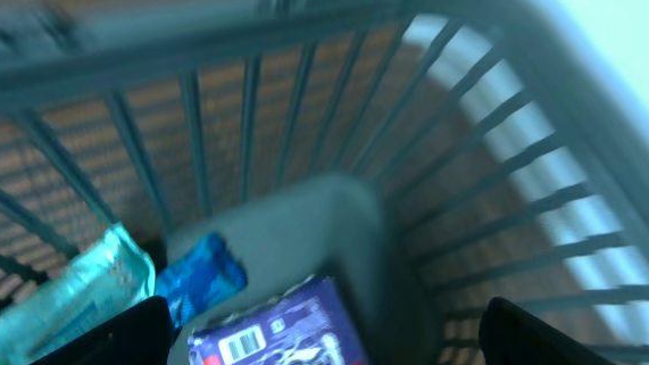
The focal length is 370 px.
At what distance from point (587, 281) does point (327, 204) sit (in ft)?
0.807

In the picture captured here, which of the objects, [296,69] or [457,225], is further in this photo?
[457,225]

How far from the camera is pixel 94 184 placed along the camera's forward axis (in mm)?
228

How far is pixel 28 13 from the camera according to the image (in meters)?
0.135

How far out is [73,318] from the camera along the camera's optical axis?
0.272m

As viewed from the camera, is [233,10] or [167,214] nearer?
[233,10]

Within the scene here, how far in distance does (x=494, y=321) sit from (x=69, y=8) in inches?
7.05

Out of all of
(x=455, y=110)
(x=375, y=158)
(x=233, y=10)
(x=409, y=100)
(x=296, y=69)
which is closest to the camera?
(x=233, y=10)

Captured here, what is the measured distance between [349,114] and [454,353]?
248mm

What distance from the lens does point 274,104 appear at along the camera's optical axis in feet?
0.822

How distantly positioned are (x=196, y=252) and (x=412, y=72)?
242 millimetres

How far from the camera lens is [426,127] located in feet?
1.046

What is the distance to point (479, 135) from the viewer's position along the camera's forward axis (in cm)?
28.1

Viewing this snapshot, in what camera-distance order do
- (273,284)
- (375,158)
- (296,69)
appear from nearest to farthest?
(296,69) → (273,284) → (375,158)

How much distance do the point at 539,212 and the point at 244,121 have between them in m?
0.216

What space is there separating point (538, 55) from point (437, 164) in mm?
122

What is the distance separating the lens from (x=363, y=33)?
232 millimetres

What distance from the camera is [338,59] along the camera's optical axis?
0.242 metres

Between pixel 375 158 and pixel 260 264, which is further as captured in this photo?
pixel 375 158

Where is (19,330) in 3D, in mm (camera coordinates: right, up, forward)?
(-210, -102, 250)

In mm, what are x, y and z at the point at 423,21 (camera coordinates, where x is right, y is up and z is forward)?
(65, 106, 242)

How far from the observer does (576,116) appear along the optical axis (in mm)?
221

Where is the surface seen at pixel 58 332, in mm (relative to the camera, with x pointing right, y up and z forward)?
(-195, -110, 265)
